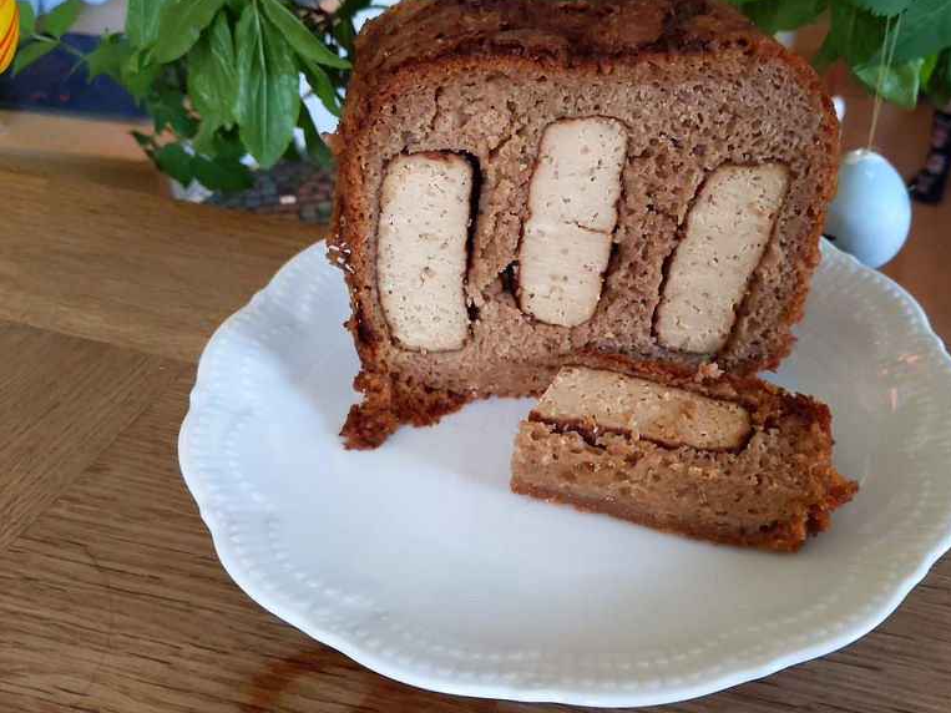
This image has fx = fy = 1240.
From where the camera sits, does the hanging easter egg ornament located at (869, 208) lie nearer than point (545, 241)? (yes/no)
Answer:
No.
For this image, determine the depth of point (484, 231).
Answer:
Roughly 41.9 cm.
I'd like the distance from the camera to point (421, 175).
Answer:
Roughly 40.3 cm.
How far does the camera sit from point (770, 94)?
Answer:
Roughly 39.3 cm.
